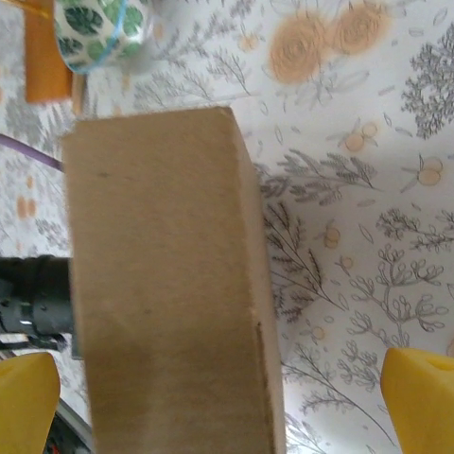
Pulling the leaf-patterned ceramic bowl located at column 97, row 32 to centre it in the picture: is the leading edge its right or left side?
right
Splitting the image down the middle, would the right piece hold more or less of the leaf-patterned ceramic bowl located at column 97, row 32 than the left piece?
less
